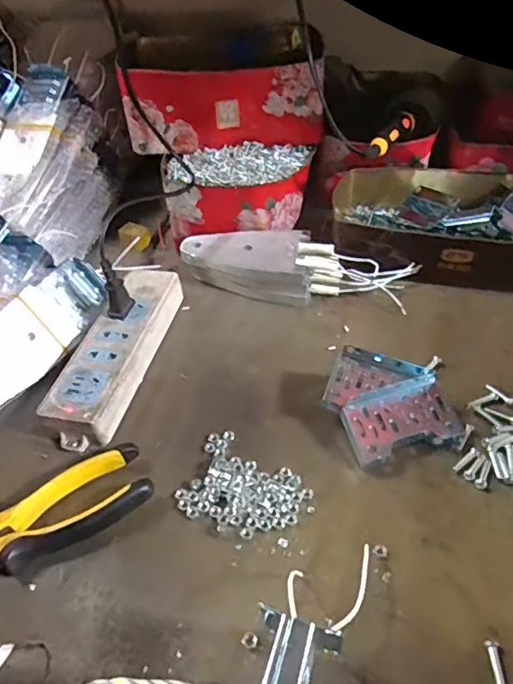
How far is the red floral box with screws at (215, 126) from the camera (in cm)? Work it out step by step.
Opposite edges: (127, 130), (321, 130)
True size ~ 19.9 cm
Apparent size = 321 - 127 = 194 px
Focal length ~ 520 px
Depth = focal length * true size / apparent size = 520 * 19.9 / 194 = 53.3 cm
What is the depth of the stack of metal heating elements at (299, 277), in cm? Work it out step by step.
Opposite edges: (182, 242), (416, 274)
True size ~ 23.3 cm
Apparent size = sqrt((416 - 182)**2 + (274 - 242)**2) = 236 px
Depth = focal length * true size / apparent size = 520 * 23.3 / 236 = 51.3 cm
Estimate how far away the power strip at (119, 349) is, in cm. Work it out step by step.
Opposite edges: (176, 272), (61, 447)
True size ~ 18.2 cm
Apparent size = sqrt((176 - 61)**2 + (447 - 272)**2) = 209 px
Depth = focal length * true size / apparent size = 520 * 18.2 / 209 = 45.3 cm
